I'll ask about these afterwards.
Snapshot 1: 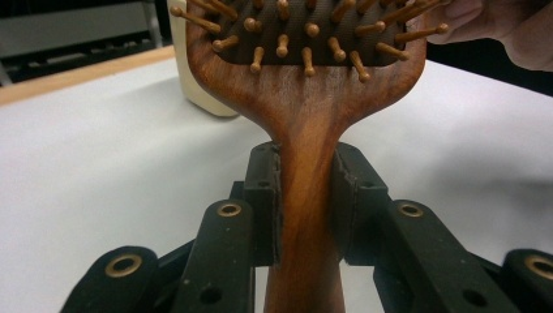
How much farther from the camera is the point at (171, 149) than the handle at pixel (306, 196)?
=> About 0.170 m.
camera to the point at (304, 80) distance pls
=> Looks like 0.096 m.
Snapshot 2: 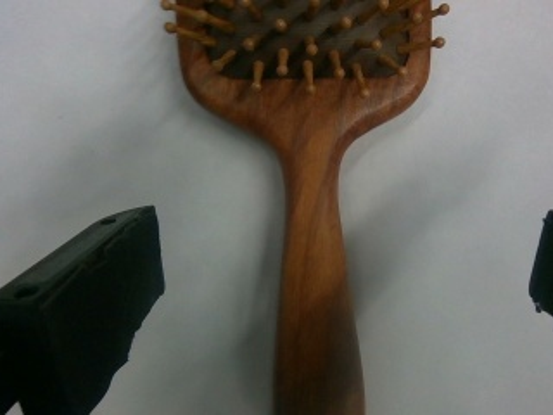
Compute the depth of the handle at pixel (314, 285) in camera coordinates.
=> The camera is 0.118 m from the handle at pixel (314, 285).
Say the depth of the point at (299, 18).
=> Looks like 0.110 m.
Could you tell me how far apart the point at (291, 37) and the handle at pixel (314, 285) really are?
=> I get 0.077 m.
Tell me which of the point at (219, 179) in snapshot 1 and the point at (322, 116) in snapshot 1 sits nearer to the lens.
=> Closer: the point at (322, 116) in snapshot 1
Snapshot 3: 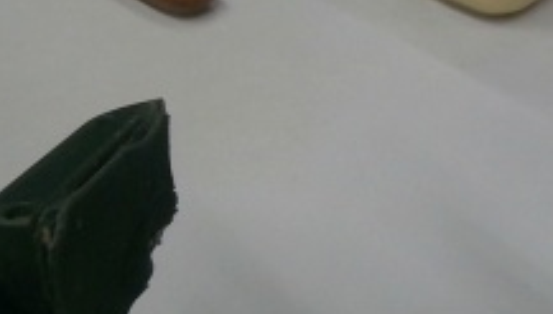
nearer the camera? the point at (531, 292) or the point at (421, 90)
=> the point at (531, 292)
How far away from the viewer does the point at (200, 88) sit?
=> Roughly 0.256 m.
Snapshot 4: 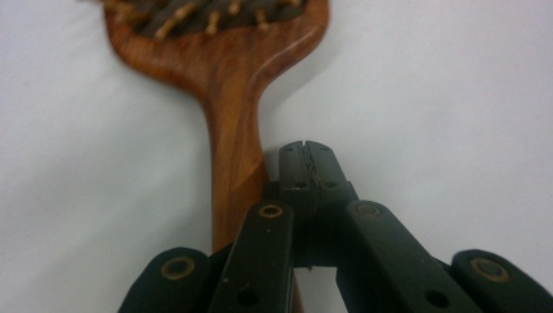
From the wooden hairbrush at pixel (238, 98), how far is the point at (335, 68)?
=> Approximately 0.051 m.
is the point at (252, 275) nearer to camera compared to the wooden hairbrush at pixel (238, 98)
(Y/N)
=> Y
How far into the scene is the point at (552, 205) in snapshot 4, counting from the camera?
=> Approximately 0.113 m.
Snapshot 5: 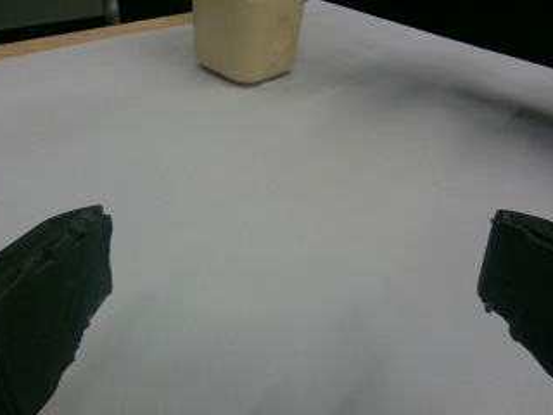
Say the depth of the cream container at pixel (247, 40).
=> It's 0.320 m away.
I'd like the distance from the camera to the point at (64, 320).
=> The camera is 0.069 m from the point at (64, 320).
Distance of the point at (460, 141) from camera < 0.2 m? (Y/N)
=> N
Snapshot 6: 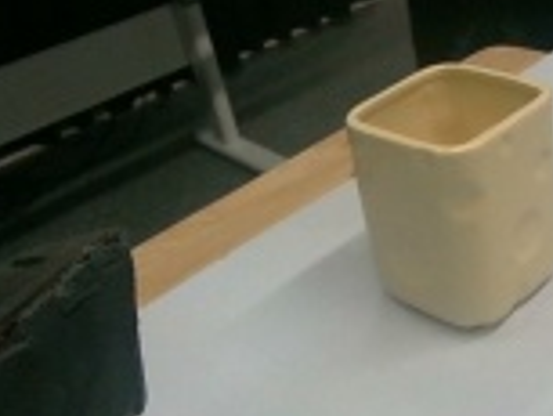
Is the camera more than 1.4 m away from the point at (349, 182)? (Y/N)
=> N
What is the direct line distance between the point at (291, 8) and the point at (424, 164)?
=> Around 2.361 m, point to point.
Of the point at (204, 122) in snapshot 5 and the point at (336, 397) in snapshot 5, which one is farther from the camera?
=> Farther: the point at (204, 122) in snapshot 5
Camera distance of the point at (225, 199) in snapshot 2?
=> Looks like 0.135 m.
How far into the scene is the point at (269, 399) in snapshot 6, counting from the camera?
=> 0.394 m or so.
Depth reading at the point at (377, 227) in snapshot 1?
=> 0.075 m or so.
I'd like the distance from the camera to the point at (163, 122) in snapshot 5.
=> Approximately 0.288 m.
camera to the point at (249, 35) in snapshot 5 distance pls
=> Somewhere near 0.317 m.
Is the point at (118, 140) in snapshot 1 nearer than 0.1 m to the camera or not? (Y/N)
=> N
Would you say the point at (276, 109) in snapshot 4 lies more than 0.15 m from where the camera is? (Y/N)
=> N
